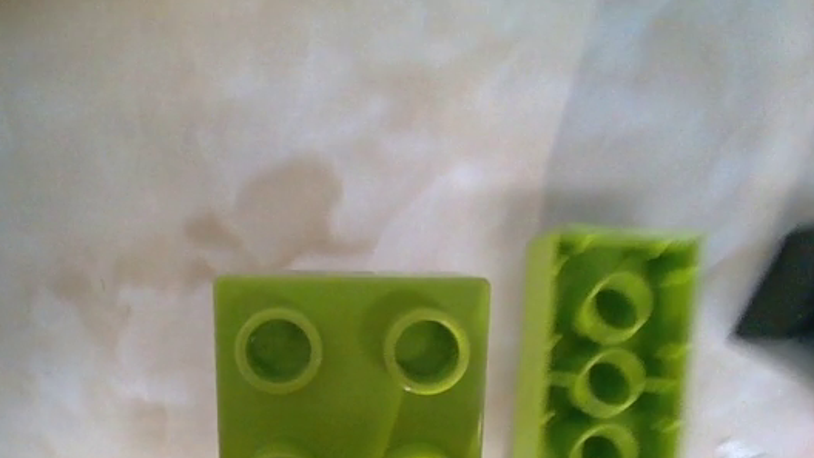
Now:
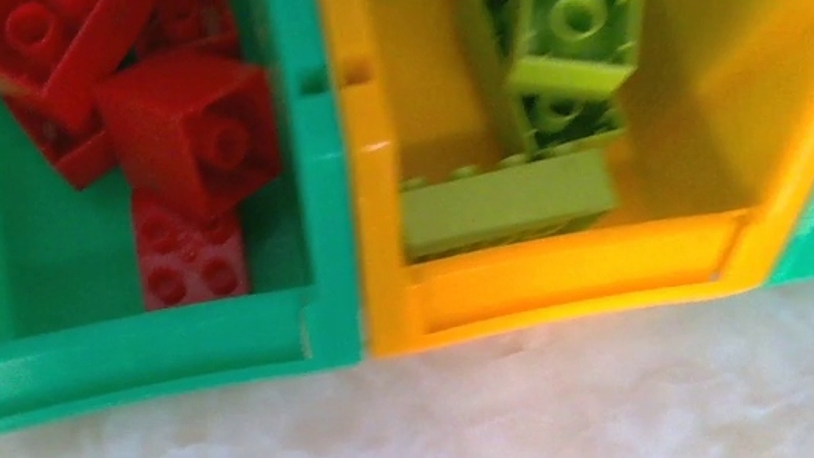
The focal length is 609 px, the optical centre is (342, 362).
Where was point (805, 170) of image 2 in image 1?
out of view
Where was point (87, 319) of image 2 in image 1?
out of view
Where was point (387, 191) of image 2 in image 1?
out of view
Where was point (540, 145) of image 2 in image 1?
out of view
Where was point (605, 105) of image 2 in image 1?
out of view
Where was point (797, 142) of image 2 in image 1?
out of view
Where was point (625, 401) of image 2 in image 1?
[245, 40]
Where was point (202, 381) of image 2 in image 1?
out of view
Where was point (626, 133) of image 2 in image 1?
out of view
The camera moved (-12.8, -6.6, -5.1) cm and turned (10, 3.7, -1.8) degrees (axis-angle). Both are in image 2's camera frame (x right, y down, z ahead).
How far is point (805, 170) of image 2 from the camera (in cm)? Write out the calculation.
Match in image 1: out of view, so can't triangulate
Depth by eye ≈ 15.2 cm
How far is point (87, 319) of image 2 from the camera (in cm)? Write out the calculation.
Match in image 1: out of view, so can't triangulate
Depth by eye ≈ 19.7 cm
